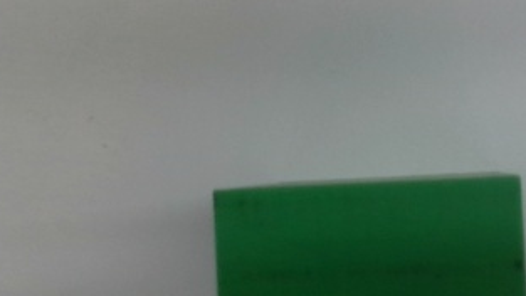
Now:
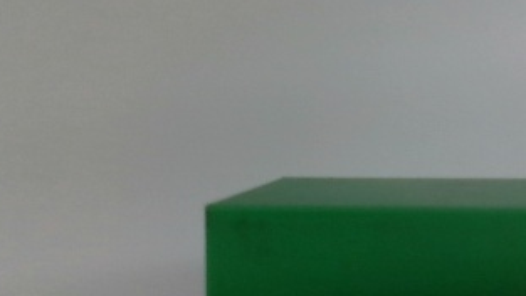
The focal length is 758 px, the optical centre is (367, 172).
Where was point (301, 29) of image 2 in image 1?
out of view
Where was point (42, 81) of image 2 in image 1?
out of view
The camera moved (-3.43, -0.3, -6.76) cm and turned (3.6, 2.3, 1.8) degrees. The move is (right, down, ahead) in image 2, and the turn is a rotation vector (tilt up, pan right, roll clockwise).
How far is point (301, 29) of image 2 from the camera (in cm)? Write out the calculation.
Match in image 1: out of view, so can't triangulate
Depth ~ 23.7 cm
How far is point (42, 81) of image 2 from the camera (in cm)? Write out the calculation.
Match in image 1: out of view, so can't triangulate
Depth ~ 23.9 cm
